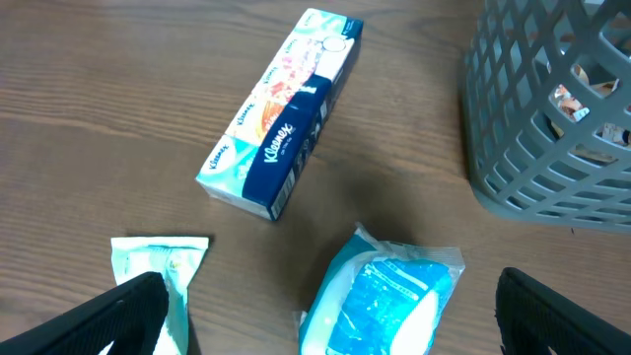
Along the gripper's pointing direction, how far is the fingertip plane from the pale green packet @ (170, 255)? Measure in cm.
=> 14.8
What distance along the pointing axis separates the jaws from the tissue box @ (252, 167)? Measure in cm.
=> 19.5
What's the left-right separation from the fingertips to the tissue box @ (252, 167)? Measure in cm. Count right as positive.
=> -5.8
